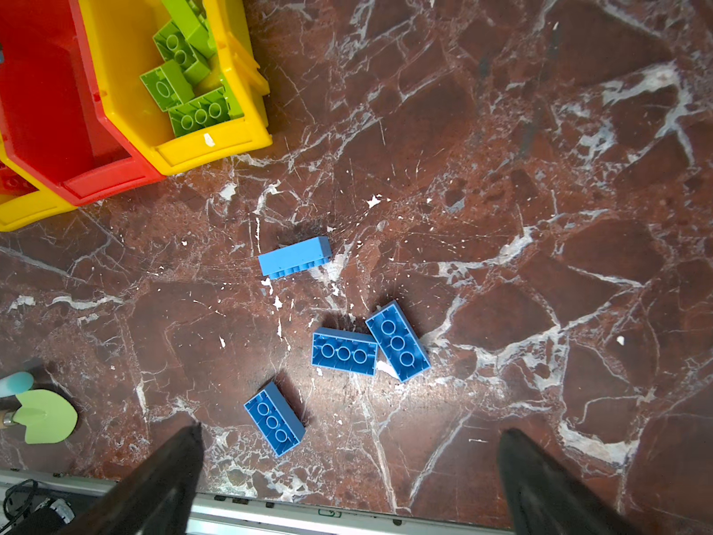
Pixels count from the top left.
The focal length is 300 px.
In the real world, how wide is the blue lego @ 268,409? 0.039 meters.
